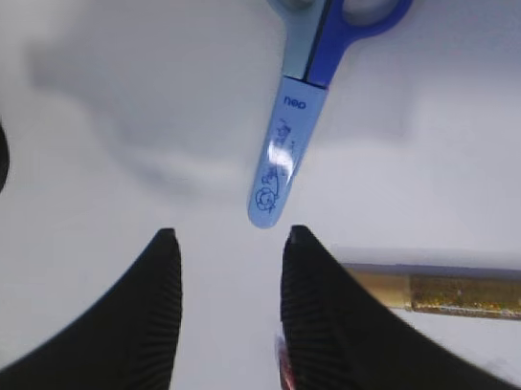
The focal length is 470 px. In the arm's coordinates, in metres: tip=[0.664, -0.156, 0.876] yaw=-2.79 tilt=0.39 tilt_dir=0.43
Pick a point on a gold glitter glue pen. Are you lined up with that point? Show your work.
Gold glitter glue pen: at (464, 296)
Going straight down, the gripper lands at: (297, 127)
Offset right in the image: about 0.070 m
Offset up in the image: about -0.054 m
Image right, in the arm's axes = (cos(yaw), sin(yaw)) = (cos(-2.79), sin(-2.79)) = (-0.939, -0.344)
Image up, in the arm's axes = (-sin(yaw), cos(yaw)) = (0.344, -0.939)
Move = offset right * image right + offset up * image up = 0.070 * (-0.939, -0.344) + (-0.054) * (0.344, -0.939) = (-0.084, 0.027) m
Target = tip + move = (0.664, -0.156) + (-0.084, 0.027) = (0.580, -0.129) m
Length of the move = sqrt((-0.084)^2 + 0.027^2) = 0.088 m
Lined up (within 0.02 m)? 0.088 >= 0.02, so no
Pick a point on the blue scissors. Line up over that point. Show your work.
Blue scissors: at (319, 32)
Going straight down, the gripper lands at: (297, 127)
Offset right in the image: about 0.004 m
Offset up in the image: about 0.037 m
Image right, in the arm's axes = (cos(yaw), sin(yaw)) = (cos(-2.79), sin(-2.79)) = (-0.939, -0.344)
Image up, in the arm's axes = (-sin(yaw), cos(yaw)) = (0.344, -0.939)
Move = offset right * image right + offset up * image up = 0.004 * (-0.939, -0.344) + 0.037 * (0.344, -0.939) = (0.009, -0.036) m
Target = tip + move = (0.664, -0.156) + (0.009, -0.036) = (0.673, -0.192) m
Length of the move = sqrt(0.009^2 + (-0.036)^2) = 0.037 m
Lined up before moving (within 0.02 m)? 0.037 >= 0.02, so no
